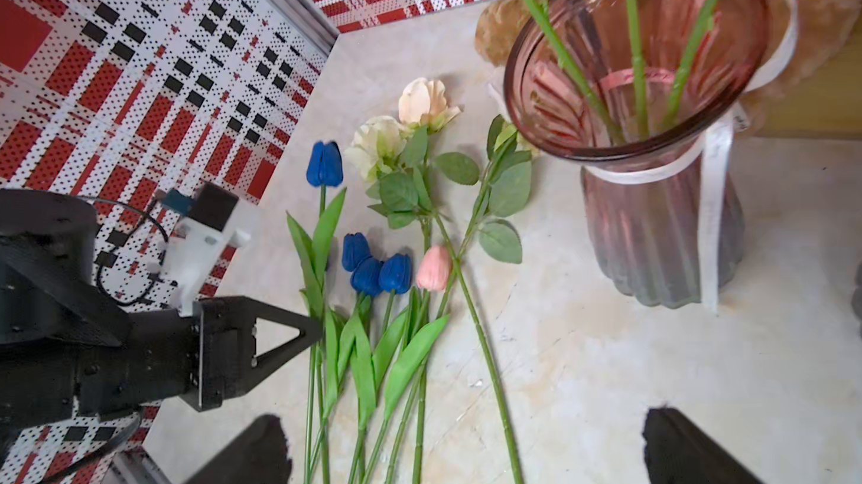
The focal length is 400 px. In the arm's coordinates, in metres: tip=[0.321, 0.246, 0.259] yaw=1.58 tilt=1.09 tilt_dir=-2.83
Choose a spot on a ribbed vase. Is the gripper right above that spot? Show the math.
Ribbed vase: pixel (659, 175)
Going straight down, the gripper lands at: (639, 466)
Gap right in the picture ≈ 0.058 m
Gap up in the picture ≈ 0.103 m
Picture right, in the arm's axes = (cos(yaw), sin(yaw)) = (cos(1.58), sin(1.58)) = (-0.009, 1.000)
Picture up, in the arm's axes = (-sin(yaw), cos(yaw)) = (-1.000, -0.009)
Move = gap right × picture right + gap up × picture up = 0.058 × (-0.009, 1.000) + 0.103 × (-1.000, -0.009) = (-0.104, 0.057) m
New position = tip + move = (0.321, 0.246) + (-0.104, 0.057) = (0.217, 0.303) m
Length of the move = √((-0.104)² + 0.057²) = 0.119 m
Lined up (within 0.02 m)? 0.119 ≥ 0.02, so no
